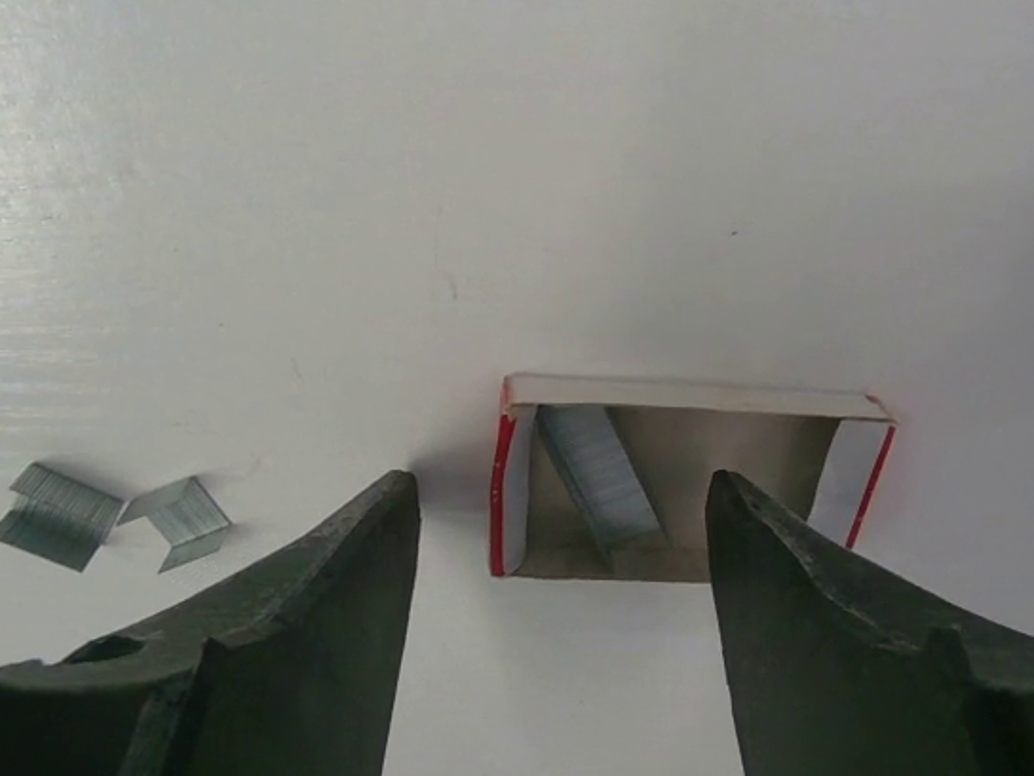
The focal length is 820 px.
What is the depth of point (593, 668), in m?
0.179
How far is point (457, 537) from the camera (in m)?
0.158
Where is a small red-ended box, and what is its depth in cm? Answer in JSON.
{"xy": [803, 440], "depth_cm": 15.1}
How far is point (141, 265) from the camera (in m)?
0.127
